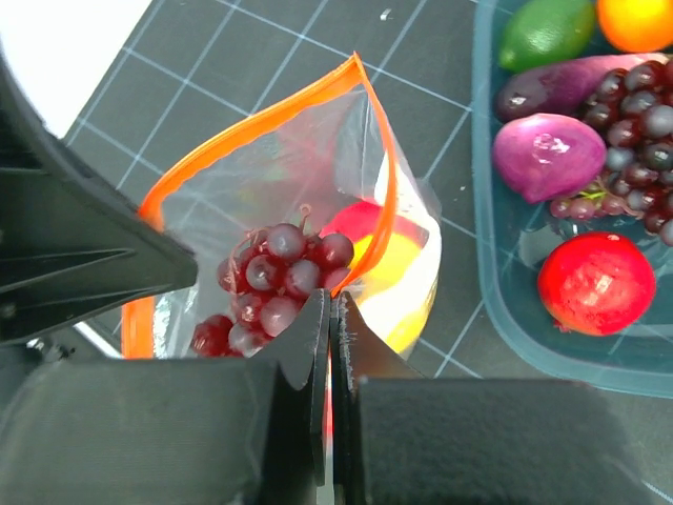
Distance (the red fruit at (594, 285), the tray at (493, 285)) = 7 centimetres.
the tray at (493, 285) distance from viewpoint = 30 centimetres.
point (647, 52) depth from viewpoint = 34 centimetres.
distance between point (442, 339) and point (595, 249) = 15 centimetres.
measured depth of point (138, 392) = 3 centimetres.
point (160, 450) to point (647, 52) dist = 44 centimetres.
